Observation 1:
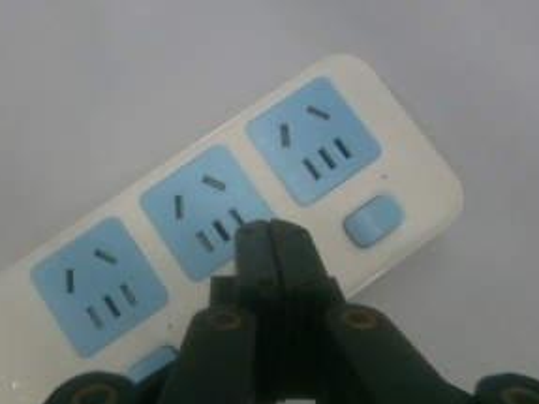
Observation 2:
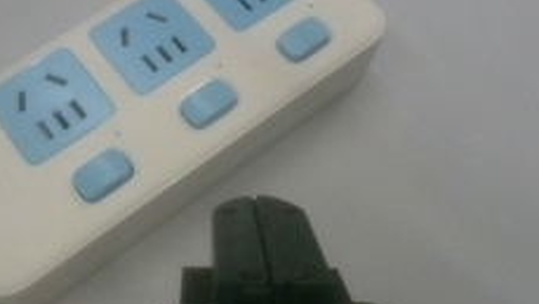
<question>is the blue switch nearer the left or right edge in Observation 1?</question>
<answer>right</answer>
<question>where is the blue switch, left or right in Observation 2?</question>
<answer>left</answer>
